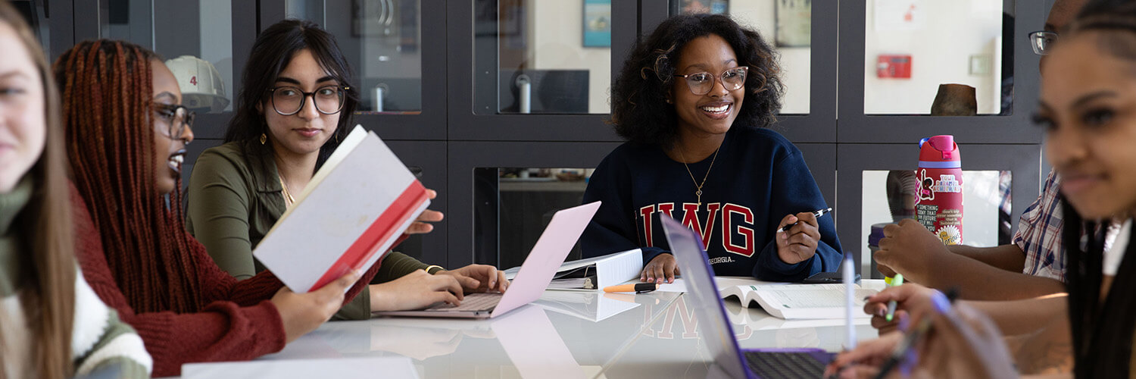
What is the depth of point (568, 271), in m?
1.738
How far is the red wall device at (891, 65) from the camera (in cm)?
276.8
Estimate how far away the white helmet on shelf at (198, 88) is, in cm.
300.0
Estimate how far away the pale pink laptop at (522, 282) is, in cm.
138.3
